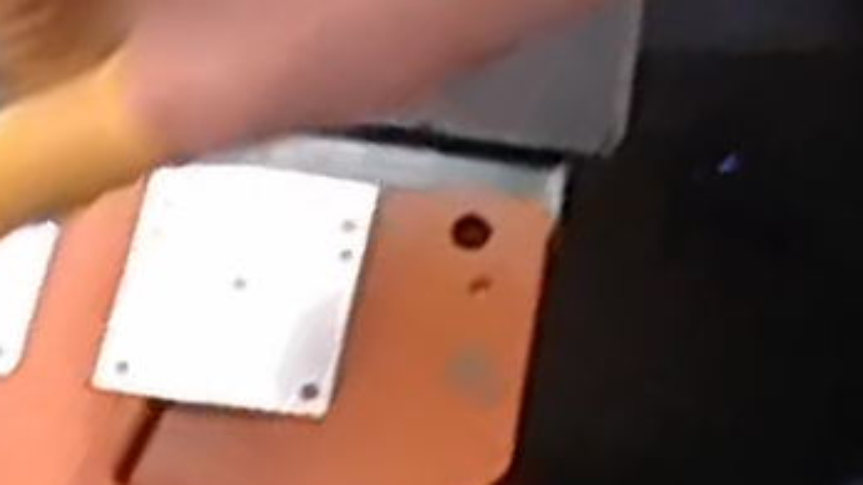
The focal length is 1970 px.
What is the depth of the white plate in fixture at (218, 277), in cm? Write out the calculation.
Edges: (265, 167), (216, 409)
Real size: about 4.7 cm
Apparent size = sqrt((265 - 216)^2 + (409 - 167)^2) = 247 px
Depth = focal length * real size / apparent size = 1970 * 4.7 / 247 = 37.5 cm
